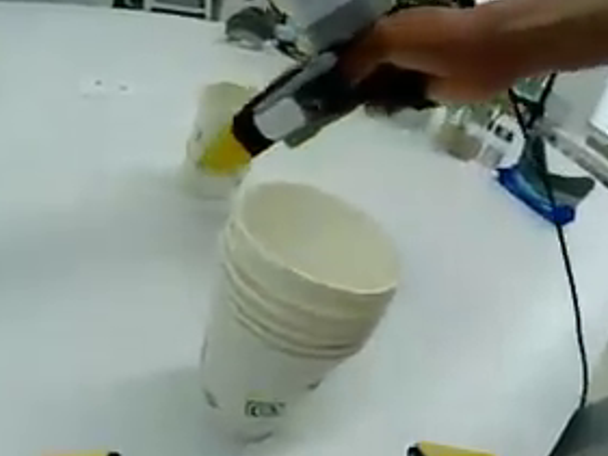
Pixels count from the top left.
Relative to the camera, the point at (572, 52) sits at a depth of 22.1 cm.
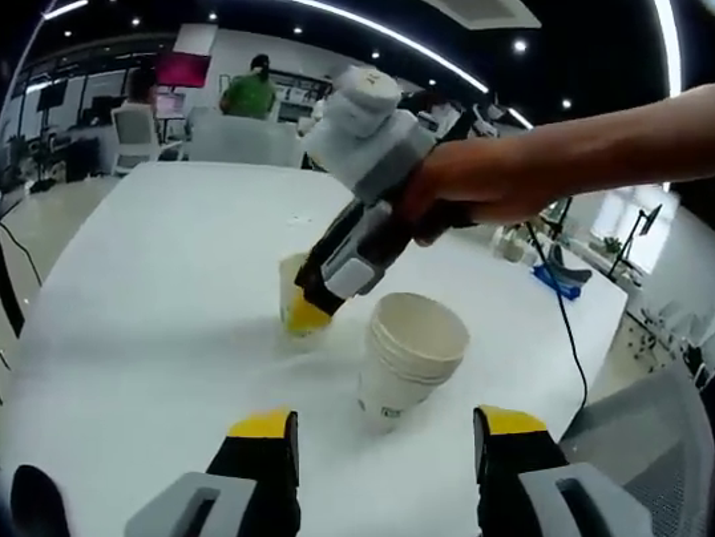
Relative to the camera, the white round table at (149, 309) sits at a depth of 26.4 cm.
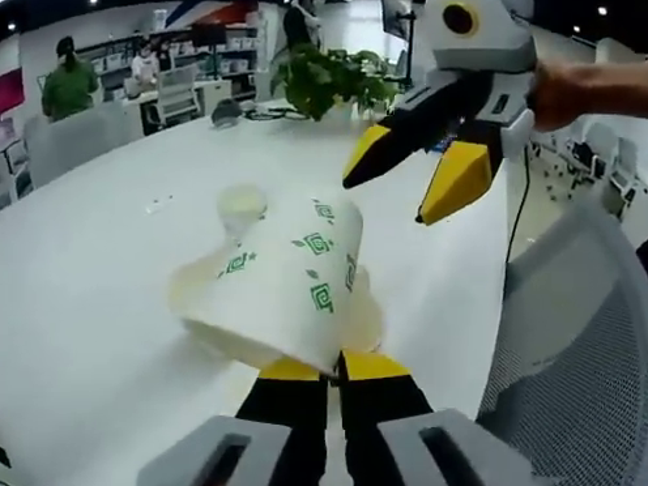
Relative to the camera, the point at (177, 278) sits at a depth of 22.7 cm.
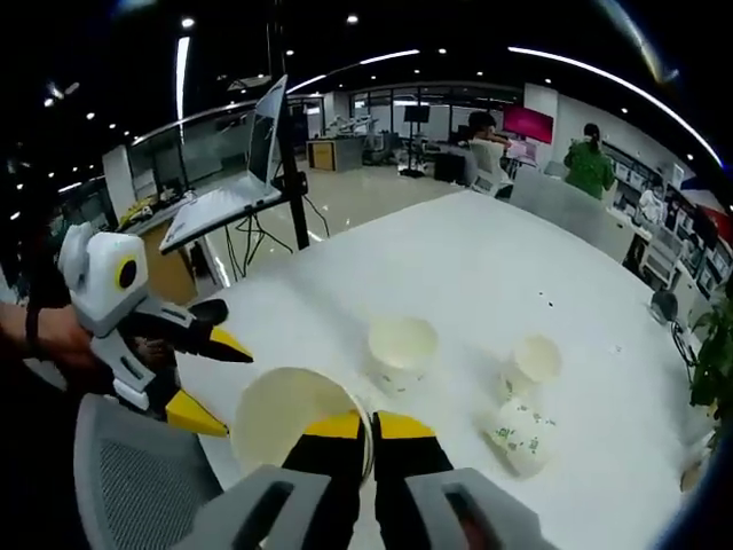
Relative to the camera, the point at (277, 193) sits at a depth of 42.0 cm.
